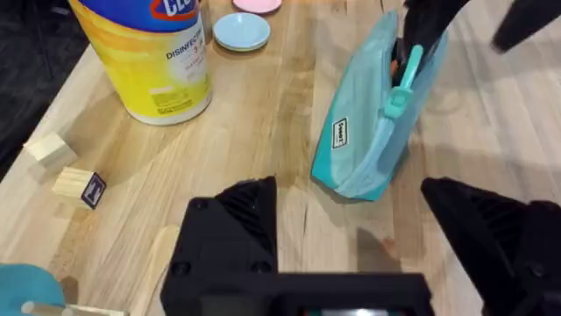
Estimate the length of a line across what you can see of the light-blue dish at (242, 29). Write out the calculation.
Actual size ~ 7.9 cm
Edge pixels: (214, 31), (270, 31)
Size in the image = 270 - 214 = 56 px
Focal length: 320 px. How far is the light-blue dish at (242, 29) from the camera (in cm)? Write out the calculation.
Depth = focal length * actual size / size in the image = 320 * 7.9 / 56 = 45.1 cm
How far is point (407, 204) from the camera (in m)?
0.339
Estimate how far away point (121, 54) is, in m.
0.285
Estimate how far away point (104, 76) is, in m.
0.411
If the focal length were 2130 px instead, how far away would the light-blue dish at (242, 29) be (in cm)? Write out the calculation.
Depth = focal length * actual size / size in the image = 2130 * 7.9 / 56 = 300.5 cm
